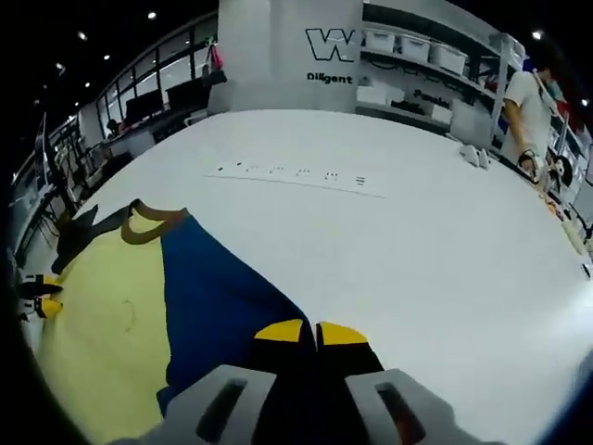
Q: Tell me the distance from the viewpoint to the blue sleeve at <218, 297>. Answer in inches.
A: 5.3 in.
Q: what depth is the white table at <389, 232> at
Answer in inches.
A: 7.8 in.
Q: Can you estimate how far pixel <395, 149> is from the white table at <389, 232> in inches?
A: 11.5 in.
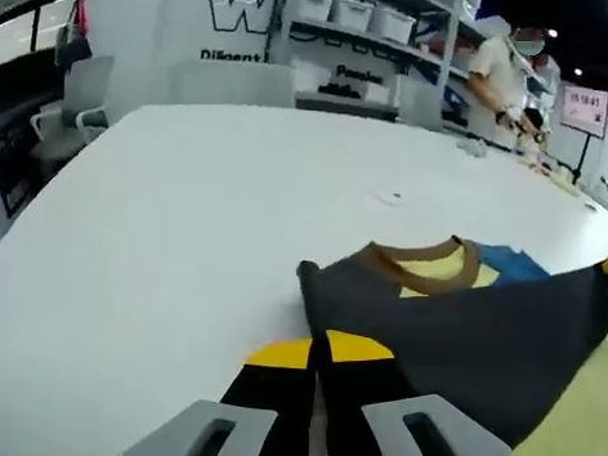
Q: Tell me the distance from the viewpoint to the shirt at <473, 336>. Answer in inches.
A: 5.9 in.
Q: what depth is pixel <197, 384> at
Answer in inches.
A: 4.6 in.
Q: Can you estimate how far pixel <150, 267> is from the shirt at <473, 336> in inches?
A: 9.2 in.
